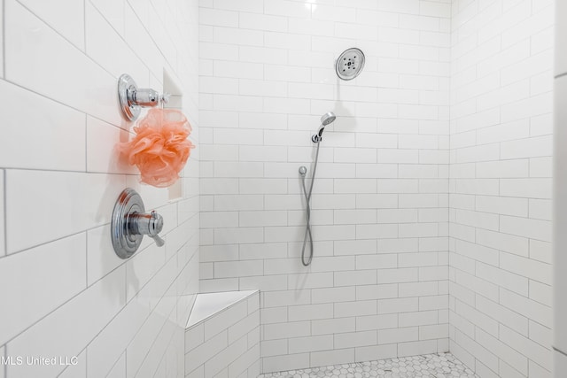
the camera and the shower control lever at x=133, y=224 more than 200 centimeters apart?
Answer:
No.
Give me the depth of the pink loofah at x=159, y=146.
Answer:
72 centimeters.
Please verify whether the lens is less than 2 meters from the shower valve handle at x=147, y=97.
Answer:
Yes.
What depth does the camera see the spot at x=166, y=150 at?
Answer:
72 centimeters.
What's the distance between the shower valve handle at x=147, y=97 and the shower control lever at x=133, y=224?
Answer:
31 centimeters.
